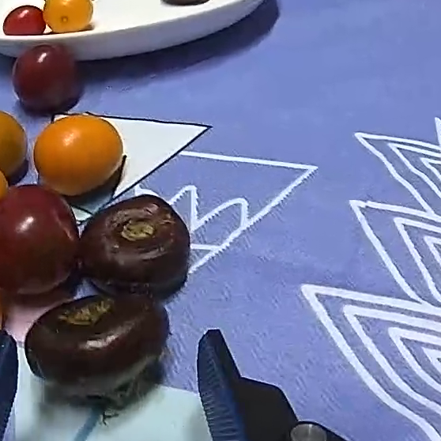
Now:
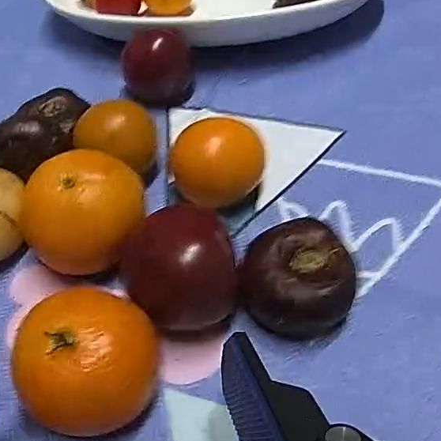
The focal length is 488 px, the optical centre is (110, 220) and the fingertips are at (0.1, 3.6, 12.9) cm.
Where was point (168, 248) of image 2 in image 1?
[8, 222]
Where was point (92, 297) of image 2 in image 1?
out of view
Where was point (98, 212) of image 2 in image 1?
out of view
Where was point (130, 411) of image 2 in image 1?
out of view
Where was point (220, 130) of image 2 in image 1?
[78, 126]
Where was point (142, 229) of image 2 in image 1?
out of view
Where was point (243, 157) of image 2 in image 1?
[97, 148]
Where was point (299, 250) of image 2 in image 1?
[131, 221]
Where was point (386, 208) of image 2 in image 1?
[239, 189]
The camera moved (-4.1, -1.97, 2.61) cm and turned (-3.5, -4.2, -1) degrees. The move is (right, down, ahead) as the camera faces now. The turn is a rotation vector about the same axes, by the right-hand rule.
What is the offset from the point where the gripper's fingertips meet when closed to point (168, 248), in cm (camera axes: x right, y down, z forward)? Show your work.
In image 1: (8, 222)
Lens distortion: small
With the camera's turn undone = (8, 222) rotated by (3.5, 4.2, 1) degrees = (45, 191)
Disparity in x = 45 - 168 = -123 px
Pixels from centre = 45 - 110 = -65 px
Depth = (focal length * move right - pixels from centre * move ahead) / disparity = (488 * (-4.1) - (-65) * 2.61) / (-123) = (-2000.8 - (-169.65)) / (-123) = -1831.15 / (-123) = 14.9 cm
Right of the camera = (x - centre x) * depth / focal length = (168 - 110) * 14.9 / 488 = 1.8 cm
Down from the camera = (y - centre y) * depth / focal length = (248 - 220) * 14.9 / 488 = 0.9 cm
Offset = (right, down, depth) - fingertips = (1.8, 0.9, 14.9) - (0.1, 3.6, 12.9) = (1.7, -2.7, 2.0) cm
Would closing now pinch that exact spot? no
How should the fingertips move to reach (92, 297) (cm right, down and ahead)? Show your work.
In image 1: out of view, so can't triangulate
Depth by eye: about 14.0 cm
Right of the camera = (x - centre x) * depth / focal length = (92 - 110) * 14.0 / 488 = -0.5 cm
Down from the camera = (y - centre y) * depth / focal length = (297 - 220) * 14.0 / 488 = 2.2 cm
Offset = (right, down, depth) - fingertips = (-0.5, 2.2, 14.0) - (0.1, 3.6, 12.9) = (-0.6, -1.4, 1.1) cm
Would closing now pinch that exact spot? maybe
